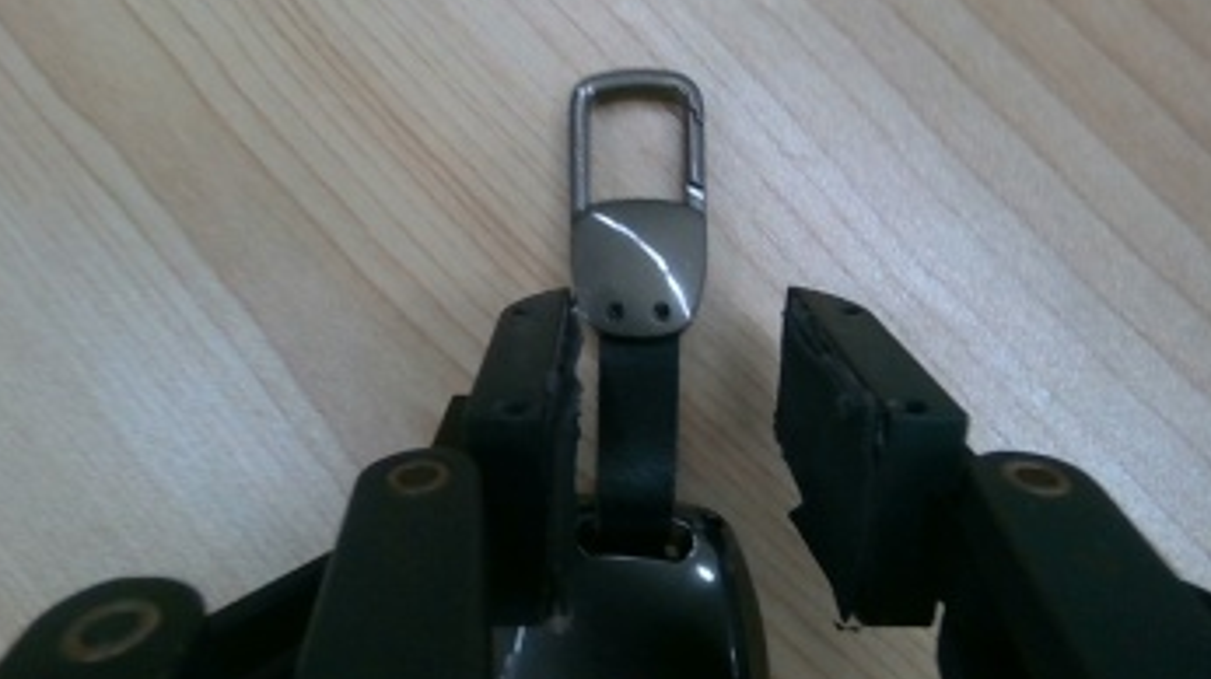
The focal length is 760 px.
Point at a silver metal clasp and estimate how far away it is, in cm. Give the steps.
Position in the image: (638, 239)
Edge pixels: (572, 202), (705, 202)
Span in pixels = 705 - 572 = 133 px
Real span: about 2.1 cm
Distance = focal length * real span / span in pixels = 760 * 2.1 / 133 = 12.0 cm
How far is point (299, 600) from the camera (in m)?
0.064
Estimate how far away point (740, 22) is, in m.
0.125
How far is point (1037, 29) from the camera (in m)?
0.122
